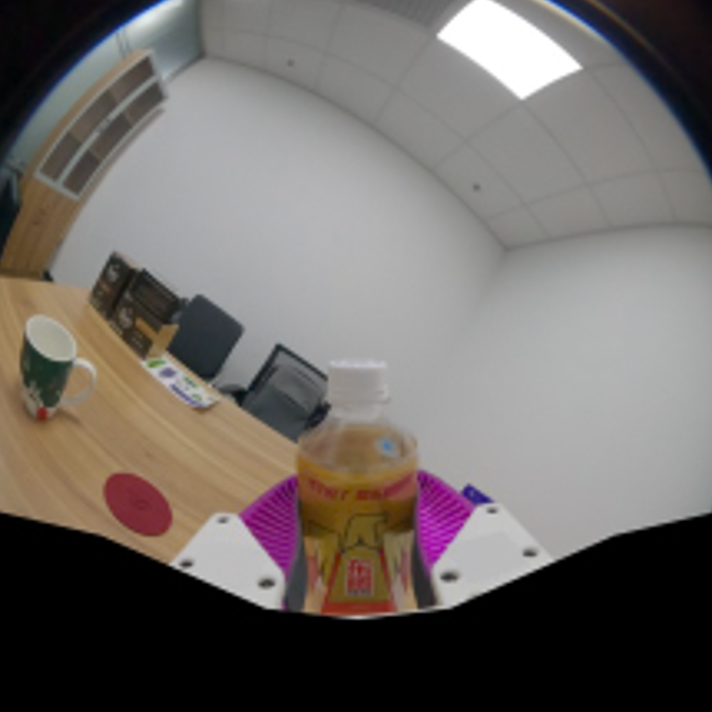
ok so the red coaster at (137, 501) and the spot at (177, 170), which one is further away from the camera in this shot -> spot at (177, 170)
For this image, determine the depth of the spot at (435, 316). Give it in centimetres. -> 199.9
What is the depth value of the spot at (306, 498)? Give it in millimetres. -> 104
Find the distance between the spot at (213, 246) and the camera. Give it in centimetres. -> 154.1
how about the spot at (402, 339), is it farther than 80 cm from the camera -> yes
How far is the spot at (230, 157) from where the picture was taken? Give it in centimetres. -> 145.7
